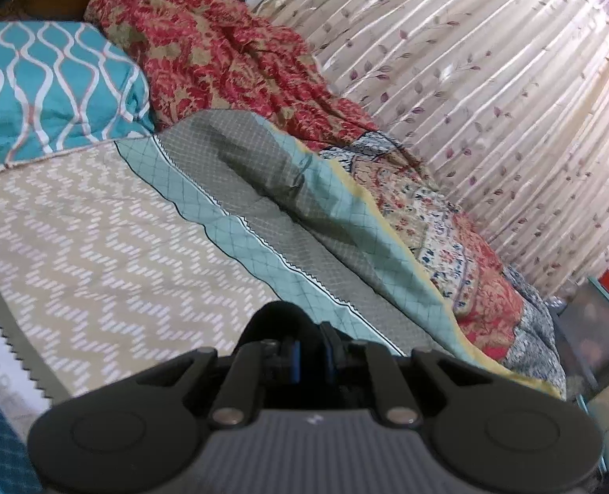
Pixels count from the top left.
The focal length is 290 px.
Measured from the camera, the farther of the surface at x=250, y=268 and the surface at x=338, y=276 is the surface at x=338, y=276.
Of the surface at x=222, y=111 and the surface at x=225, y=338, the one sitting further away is the surface at x=222, y=111.
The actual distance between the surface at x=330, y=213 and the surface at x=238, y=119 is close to 0.26 m.
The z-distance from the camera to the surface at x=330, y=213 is 0.53 m.
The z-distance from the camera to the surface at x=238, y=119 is 0.53 m.
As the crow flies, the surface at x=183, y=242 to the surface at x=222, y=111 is 0.32 m.
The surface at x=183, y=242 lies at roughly 0.33 m from the camera.
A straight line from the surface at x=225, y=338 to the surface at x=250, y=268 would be 0.13 m long.
